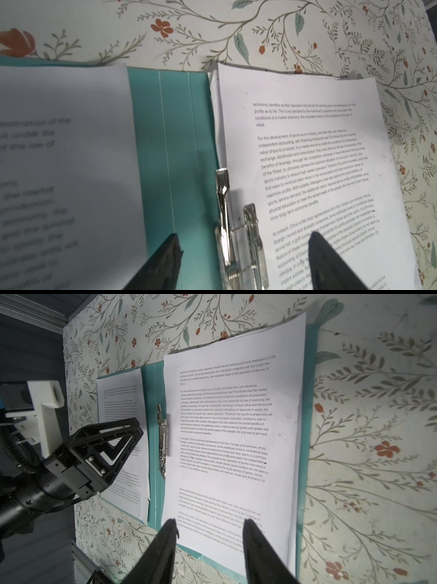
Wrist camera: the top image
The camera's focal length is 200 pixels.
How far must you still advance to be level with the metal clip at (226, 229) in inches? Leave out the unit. 1.2
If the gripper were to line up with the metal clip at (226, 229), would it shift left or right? left
